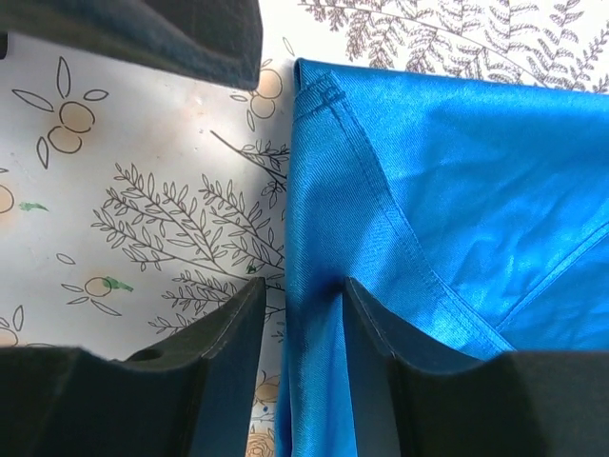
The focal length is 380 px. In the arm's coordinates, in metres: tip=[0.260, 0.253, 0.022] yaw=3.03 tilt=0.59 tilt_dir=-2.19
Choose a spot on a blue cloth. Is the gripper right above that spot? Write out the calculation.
Blue cloth: pixel (455, 194)
Going straight down, the gripper lands at: (301, 280)
Gap right in the image ≈ 0.071 m
Gap up in the image ≈ 0.029 m
Image right, in the arm's axes = (cos(yaw), sin(yaw)) = (cos(3.03), sin(3.03)) = (-0.994, 0.111)
Image up, in the arm's axes = (-sin(yaw), cos(yaw)) = (-0.111, -0.994)
Move = gap right × image right + gap up × image up = 0.071 × (-0.994, 0.111) + 0.029 × (-0.111, -0.994) = (-0.074, -0.021) m
Goal = tip + move = (0.260, 0.253) + (-0.074, -0.021) = (0.186, 0.232) m
Length of the move = √((-0.074)² + (-0.021)²) = 0.077 m
Lined up (within 0.02 m)? 0.077 ≥ 0.02, so no
